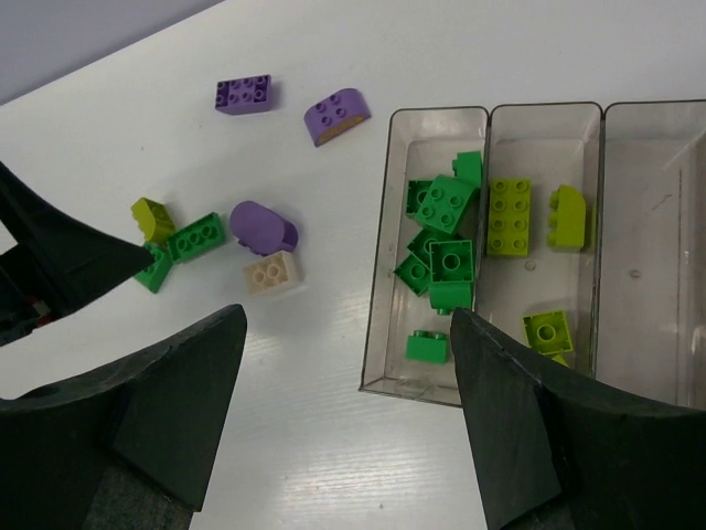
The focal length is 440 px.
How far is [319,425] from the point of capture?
39.5cm

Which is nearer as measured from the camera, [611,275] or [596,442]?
[596,442]

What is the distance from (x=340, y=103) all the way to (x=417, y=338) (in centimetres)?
23.3

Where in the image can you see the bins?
[380,277]

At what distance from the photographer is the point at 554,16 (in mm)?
386

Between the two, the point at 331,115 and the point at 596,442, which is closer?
the point at 596,442

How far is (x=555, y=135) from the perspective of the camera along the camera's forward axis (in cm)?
36.3

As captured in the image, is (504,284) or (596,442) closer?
(596,442)

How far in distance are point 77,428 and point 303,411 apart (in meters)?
0.356

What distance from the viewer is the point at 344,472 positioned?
0.383 meters

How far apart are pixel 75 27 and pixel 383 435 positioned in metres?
0.571

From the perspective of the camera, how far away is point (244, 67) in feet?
1.572

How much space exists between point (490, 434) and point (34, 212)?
0.933ft

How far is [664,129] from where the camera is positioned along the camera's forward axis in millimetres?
332

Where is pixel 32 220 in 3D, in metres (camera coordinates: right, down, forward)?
(-0.197, -0.025, 0.256)

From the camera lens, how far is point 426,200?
338mm

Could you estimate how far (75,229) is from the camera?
28.0cm

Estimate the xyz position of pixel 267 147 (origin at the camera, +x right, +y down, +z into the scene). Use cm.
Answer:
(-9.9, -12.1, 45.5)
